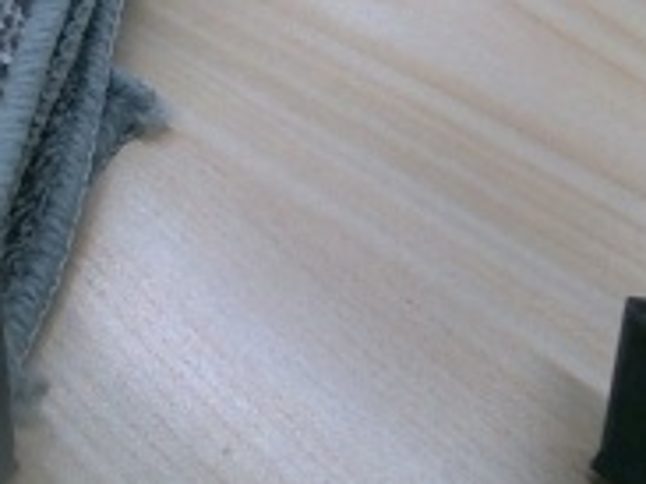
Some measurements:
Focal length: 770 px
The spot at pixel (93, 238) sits 5 in from the camera.
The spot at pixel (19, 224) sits 4 in from the camera.
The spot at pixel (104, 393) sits 4 in from the camera.
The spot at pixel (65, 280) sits 4 in from the camera.
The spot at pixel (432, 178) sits 5 in from the camera.
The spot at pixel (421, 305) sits 5 in from the camera.
